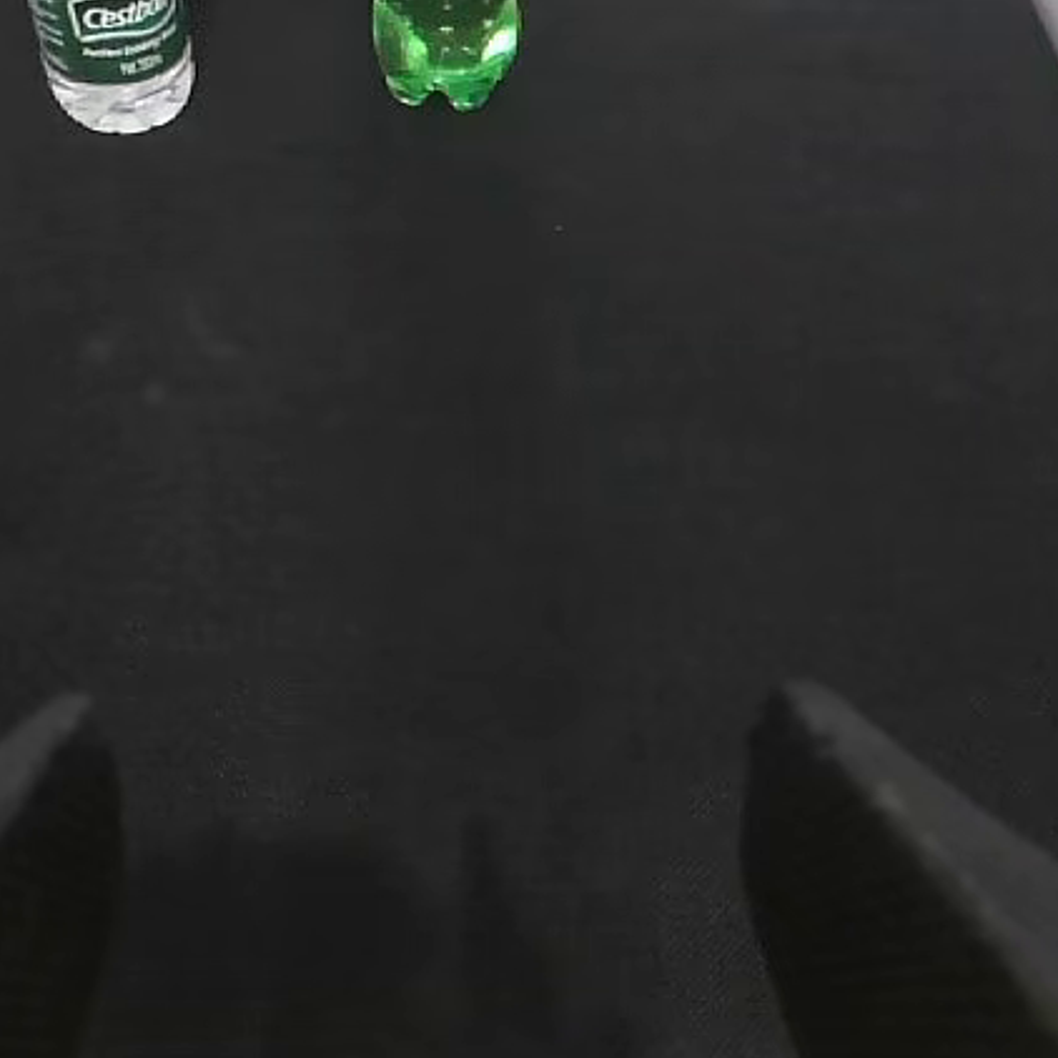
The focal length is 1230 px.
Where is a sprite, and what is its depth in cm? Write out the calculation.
Position in the image: (445, 33)
Opposite edges: (374, 43), (517, 43)
Size in pixels = 517 − 374 = 143 px
True size ≈ 5.5 cm
Distance = focal length × true size ÷ size in pixels = 1230 × 5.5 ÷ 143 = 47.3 cm
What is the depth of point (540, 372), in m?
0.426
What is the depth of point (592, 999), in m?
0.316
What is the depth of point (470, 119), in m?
0.496
